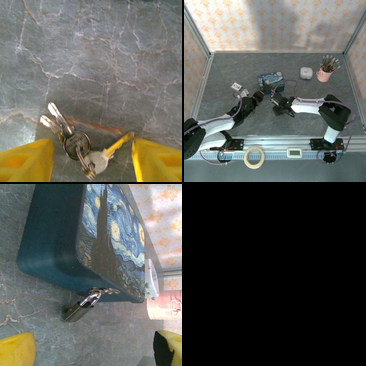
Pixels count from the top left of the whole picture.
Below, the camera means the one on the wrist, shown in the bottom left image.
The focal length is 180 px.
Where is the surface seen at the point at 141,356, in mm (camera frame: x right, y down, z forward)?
(131, 209, 454)

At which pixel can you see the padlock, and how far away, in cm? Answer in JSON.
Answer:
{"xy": [79, 309], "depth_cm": 20.6}

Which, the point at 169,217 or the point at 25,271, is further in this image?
the point at 169,217

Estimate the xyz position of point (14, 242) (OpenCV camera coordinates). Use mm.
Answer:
(-74, -31, 172)

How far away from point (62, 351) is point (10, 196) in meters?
0.179

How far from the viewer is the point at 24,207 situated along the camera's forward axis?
18.6 centimetres

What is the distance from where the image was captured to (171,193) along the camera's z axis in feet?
1.775

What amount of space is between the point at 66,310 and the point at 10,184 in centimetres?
15.3

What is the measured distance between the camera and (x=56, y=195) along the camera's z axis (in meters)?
0.168

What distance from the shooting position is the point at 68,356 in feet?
0.723

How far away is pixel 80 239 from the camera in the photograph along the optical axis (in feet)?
0.446

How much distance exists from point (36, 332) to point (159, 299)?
424 millimetres

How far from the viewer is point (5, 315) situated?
0.516 feet

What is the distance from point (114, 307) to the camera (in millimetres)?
346

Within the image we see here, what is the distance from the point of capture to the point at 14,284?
16.8cm

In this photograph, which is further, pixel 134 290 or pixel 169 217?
pixel 169 217

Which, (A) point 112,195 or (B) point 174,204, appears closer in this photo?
(A) point 112,195

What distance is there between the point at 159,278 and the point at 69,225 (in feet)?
2.300
